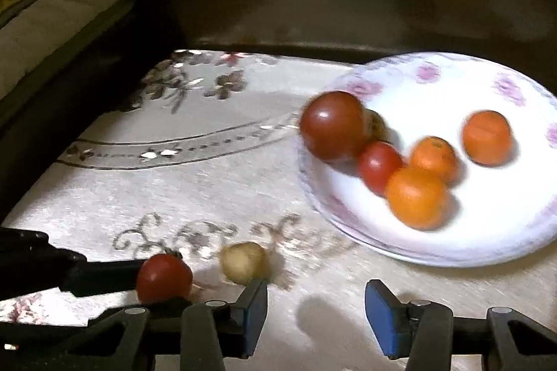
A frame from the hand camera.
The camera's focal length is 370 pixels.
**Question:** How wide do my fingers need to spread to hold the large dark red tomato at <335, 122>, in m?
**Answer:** 0.04 m

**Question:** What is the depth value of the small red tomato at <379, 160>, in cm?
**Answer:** 20 cm

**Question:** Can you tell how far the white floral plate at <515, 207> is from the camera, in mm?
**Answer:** 191 mm

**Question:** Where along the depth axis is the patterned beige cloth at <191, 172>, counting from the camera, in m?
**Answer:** 0.27 m

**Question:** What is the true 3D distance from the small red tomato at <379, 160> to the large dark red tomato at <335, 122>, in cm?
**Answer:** 3 cm

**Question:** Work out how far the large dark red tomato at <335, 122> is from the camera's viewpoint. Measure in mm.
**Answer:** 200 mm

